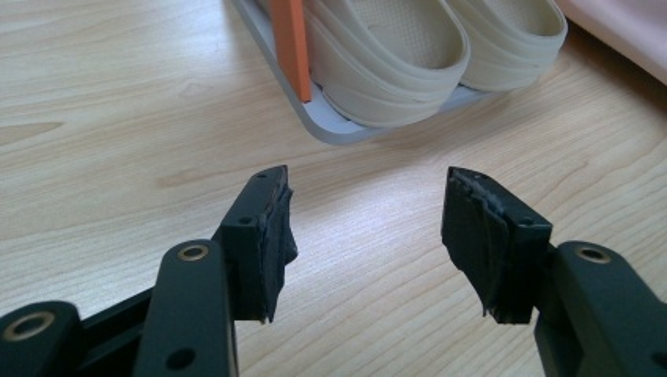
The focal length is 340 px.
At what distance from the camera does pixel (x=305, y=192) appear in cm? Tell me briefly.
Estimated at 20.2 cm.
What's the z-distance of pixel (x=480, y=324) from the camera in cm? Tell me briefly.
I'd say 19.1 cm.
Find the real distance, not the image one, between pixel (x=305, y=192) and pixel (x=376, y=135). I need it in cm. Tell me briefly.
Around 6.9 cm, point to point.
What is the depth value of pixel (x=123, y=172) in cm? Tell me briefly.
18.1 cm or so.
